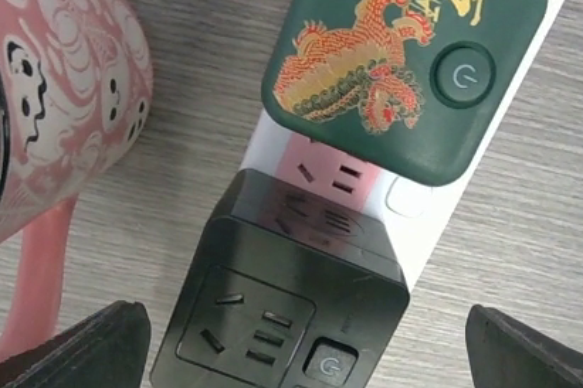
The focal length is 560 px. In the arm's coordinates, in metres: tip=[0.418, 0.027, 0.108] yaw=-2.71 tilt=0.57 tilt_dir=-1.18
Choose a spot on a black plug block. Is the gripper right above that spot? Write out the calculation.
Black plug block: pixel (282, 326)
Where the gripper would land: (306, 308)
Error right in the picture ~ -0.007 m
Error up in the picture ~ -0.006 m
Picture right, in the arm's axes = (cos(yaw), sin(yaw)) = (cos(-2.71), sin(-2.71)) = (-0.908, -0.418)
Picture up, in the arm's axes = (-sin(yaw), cos(yaw)) = (0.418, -0.908)
Move = error right * picture right + error up * picture up = -0.007 * (-0.908, -0.418) + (-0.006) * (0.418, -0.908) = (0.004, 0.008) m
Goal = tip + move = (0.418, 0.027) + (0.004, 0.008) = (0.422, 0.035) m
Distance to move = sqrt(0.004**2 + 0.008**2) = 0.009 m
Lined up (within 0.02 m)? 0.009 < 0.02, so yes
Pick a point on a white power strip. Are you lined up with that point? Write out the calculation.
White power strip: pixel (434, 232)
Where the gripper would land: (306, 308)
Error right in the picture ~ 0.049 m
Error up in the picture ~ 0.003 m
Picture right, in the arm's axes = (cos(yaw), sin(yaw)) = (cos(-2.71), sin(-2.71)) = (-0.908, -0.418)
Picture up, in the arm's axes = (-sin(yaw), cos(yaw)) = (0.418, -0.908)
Move = error right * picture right + error up * picture up = 0.049 * (-0.908, -0.418) + 0.003 * (0.418, -0.908) = (-0.043, -0.023) m
Goal = tip + move = (0.418, 0.027) + (-0.043, -0.023) = (0.375, 0.004) m
Distance to move = sqrt((-0.043)**2 + (-0.023)**2) = 0.049 m
Lined up (within 0.02 m)? 0.049 >= 0.02, so no
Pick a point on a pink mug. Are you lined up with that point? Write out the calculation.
Pink mug: pixel (48, 57)
Where the gripper would land: (306, 308)
Error right in the picture ~ -0.058 m
Error up in the picture ~ 0.065 m
Picture right, in the arm's axes = (cos(yaw), sin(yaw)) = (cos(-2.71), sin(-2.71)) = (-0.908, -0.418)
Picture up, in the arm's axes = (-sin(yaw), cos(yaw)) = (0.418, -0.908)
Move = error right * picture right + error up * picture up = -0.058 * (-0.908, -0.418) + 0.065 * (0.418, -0.908) = (0.080, -0.035) m
Goal = tip + move = (0.418, 0.027) + (0.080, -0.035) = (0.498, -0.008) m
Distance to move = sqrt(0.080**2 + (-0.035)**2) = 0.087 m
Lined up (within 0.02 m)? 0.087 >= 0.02, so no
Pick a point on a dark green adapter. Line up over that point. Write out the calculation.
Dark green adapter: pixel (403, 36)
Where the gripper would land: (306, 308)
Error right in the picture ~ 0.022 m
Error up in the picture ~ 0.070 m
Picture right, in the arm's axes = (cos(yaw), sin(yaw)) = (cos(-2.71), sin(-2.71)) = (-0.908, -0.418)
Picture up, in the arm's axes = (-sin(yaw), cos(yaw)) = (0.418, -0.908)
Move = error right * picture right + error up * picture up = 0.022 * (-0.908, -0.418) + 0.070 * (0.418, -0.908) = (0.009, -0.073) m
Goal = tip + move = (0.418, 0.027) + (0.009, -0.073) = (0.427, -0.046) m
Distance to move = sqrt(0.009**2 + (-0.073)**2) = 0.074 m
Lined up before the move (within 0.02 m)? 0.074 >= 0.02, so no
